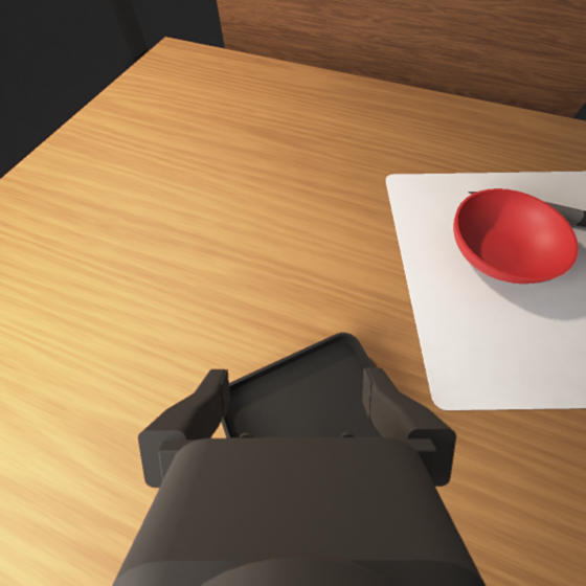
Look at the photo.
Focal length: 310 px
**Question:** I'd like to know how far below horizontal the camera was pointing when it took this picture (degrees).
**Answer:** 62°

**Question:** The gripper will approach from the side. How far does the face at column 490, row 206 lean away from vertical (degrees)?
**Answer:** 36°

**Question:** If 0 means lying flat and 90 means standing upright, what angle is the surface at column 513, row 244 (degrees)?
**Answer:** 0°

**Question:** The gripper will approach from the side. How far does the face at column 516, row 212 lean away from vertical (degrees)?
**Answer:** 39°

